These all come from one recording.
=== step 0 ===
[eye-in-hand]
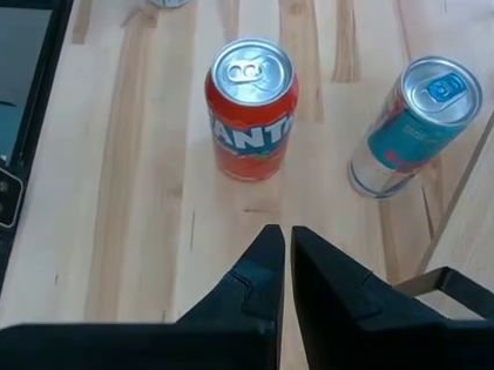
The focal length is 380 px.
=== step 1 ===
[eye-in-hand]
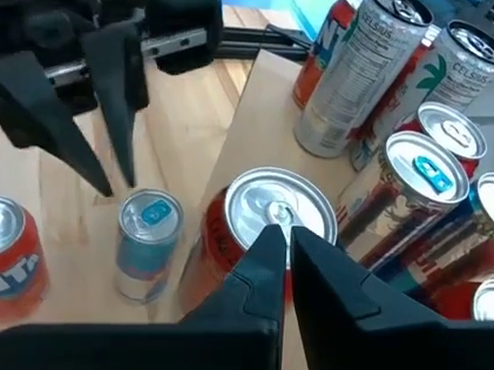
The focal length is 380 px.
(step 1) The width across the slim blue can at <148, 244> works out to 46 mm.
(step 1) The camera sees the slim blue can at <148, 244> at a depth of 296 mm.
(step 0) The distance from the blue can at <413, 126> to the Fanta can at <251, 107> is 103 mm.
